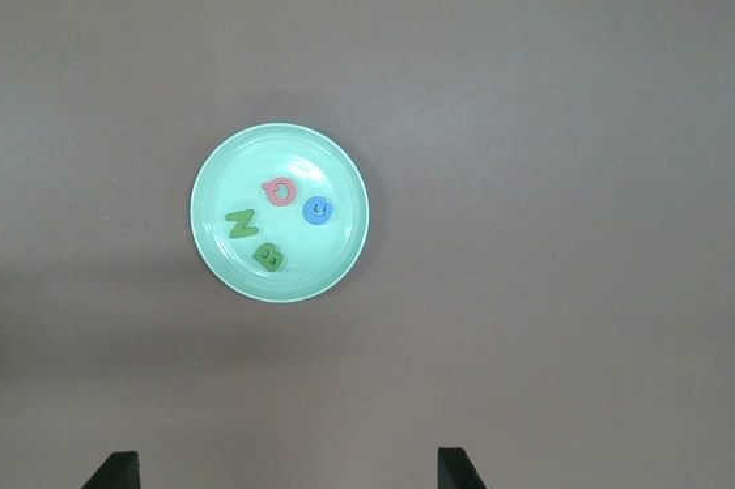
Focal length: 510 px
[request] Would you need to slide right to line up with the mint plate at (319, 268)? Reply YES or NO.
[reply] YES
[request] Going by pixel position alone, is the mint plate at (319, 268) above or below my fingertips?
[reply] above
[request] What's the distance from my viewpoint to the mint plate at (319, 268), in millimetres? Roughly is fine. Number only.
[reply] 585
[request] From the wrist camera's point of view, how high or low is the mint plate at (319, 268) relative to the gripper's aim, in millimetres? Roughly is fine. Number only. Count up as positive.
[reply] 17
